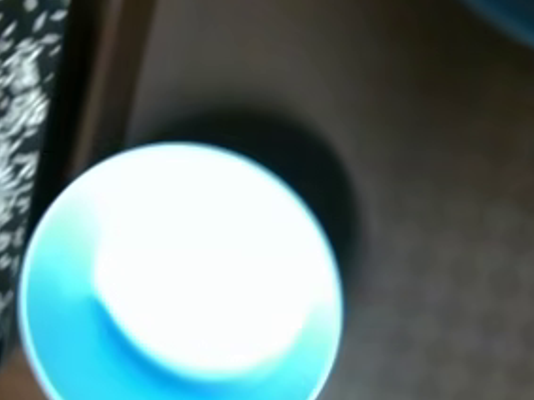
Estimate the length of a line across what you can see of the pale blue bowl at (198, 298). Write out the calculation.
Actual size ≈ 12.1 cm
Opposite edges: (22, 342), (335, 264)
Apparent size = √((335 - 22)² + (342 - 264)²) = 323 px
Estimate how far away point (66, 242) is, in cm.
24.5
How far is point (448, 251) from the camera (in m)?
0.256
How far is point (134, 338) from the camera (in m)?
0.275
